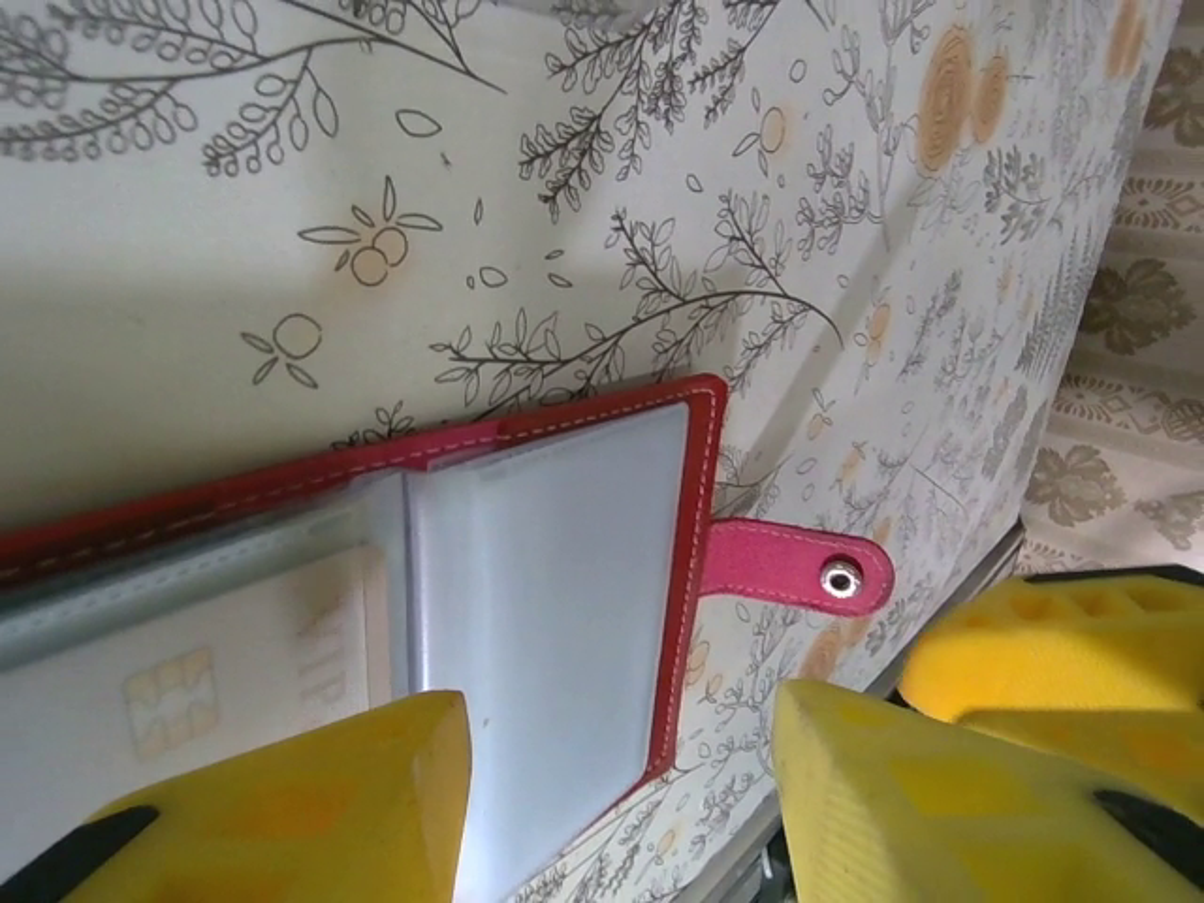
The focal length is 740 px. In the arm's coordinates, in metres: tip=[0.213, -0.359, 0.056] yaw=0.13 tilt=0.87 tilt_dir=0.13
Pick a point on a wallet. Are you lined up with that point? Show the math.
Wallet: pixel (550, 546)
Going straight down, the gripper lands at: (457, 617)
Gap right in the picture ≈ 0.020 m
Gap up in the picture ≈ 0.003 m
Picture right, in the arm's axes = (cos(yaw), sin(yaw)) = (cos(0.13), sin(0.13)) = (0.992, 0.130)
Picture up, in the arm's axes = (-sin(yaw), cos(yaw)) = (-0.130, 0.992)
Move = gap right * picture right + gap up * picture up = 0.020 * (0.992, 0.130) + 0.003 * (-0.130, 0.992) = (0.019, 0.006) m
New position = tip + move = (0.213, -0.359) + (0.019, 0.006) = (0.232, -0.353) m
Length of the move = sqrt(0.019^2 + 0.006^2) = 0.01992 m
Lined up (within 0.02 m)? 0.01992 < 0.02, so yes
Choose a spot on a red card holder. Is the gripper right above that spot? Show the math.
Red card holder: pixel (755, 559)
Going straight down, the gripper lands at: (457, 617)
Gap right in the picture ≈ 0.086 m
Gap up in the picture ≈ -0.032 m, ignoring height (the point only appears above the landing spot because of the viewpoint)
Picture right, in the arm's axes = (cos(yaw), sin(yaw)) = (cos(0.13), sin(0.13)) = (0.992, 0.130)
Picture up, in the arm's axes = (-sin(yaw), cos(yaw)) = (-0.130, 0.992)
Move = gap right * picture right + gap up * picture up = 0.086 * (0.992, 0.130) + (-0.032) * (-0.130, 0.992) = (0.089, -0.021) m
New position = tip + move = (0.213, -0.359) + (0.089, -0.021) = (0.302, -0.380) m
Length of the move = sqrt(0.089^2 + (-0.021)^2) = 0.091 m
Lined up (within 0.02 m)? 0.091 >= 0.02, so no
